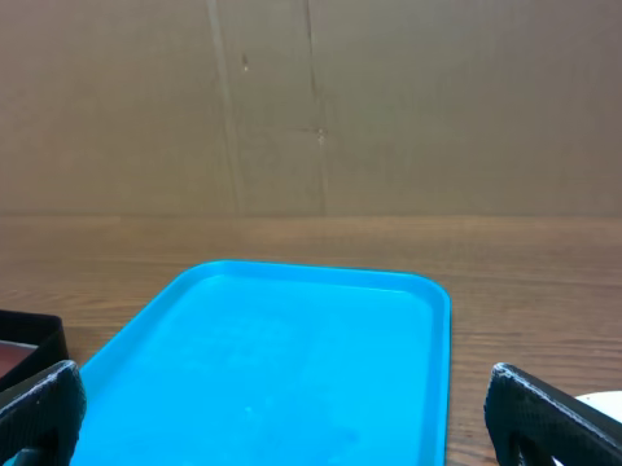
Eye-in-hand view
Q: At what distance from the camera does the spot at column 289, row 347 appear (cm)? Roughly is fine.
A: about 38 centimeters
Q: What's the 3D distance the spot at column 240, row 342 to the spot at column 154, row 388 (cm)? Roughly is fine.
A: about 9 centimeters
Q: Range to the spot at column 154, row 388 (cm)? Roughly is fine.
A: about 35 centimeters
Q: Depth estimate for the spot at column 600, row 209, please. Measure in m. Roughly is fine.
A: about 0.55 meters
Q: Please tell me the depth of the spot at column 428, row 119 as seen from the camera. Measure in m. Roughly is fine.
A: about 0.56 meters
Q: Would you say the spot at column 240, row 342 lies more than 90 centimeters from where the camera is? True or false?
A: false
